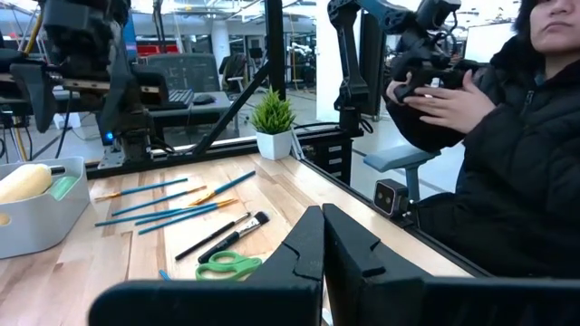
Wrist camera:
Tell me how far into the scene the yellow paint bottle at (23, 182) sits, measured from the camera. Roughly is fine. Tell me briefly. 44 cm.
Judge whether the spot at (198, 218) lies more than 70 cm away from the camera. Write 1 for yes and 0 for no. 0
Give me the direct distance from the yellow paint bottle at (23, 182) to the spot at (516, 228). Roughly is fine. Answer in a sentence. My estimate is 75 cm.
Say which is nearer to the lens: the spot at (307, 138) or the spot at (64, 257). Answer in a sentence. The spot at (64, 257) is nearer the lens.
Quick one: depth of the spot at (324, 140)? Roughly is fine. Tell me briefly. Roughly 86 cm.
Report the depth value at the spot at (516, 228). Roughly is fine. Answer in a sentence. It's about 44 cm away.
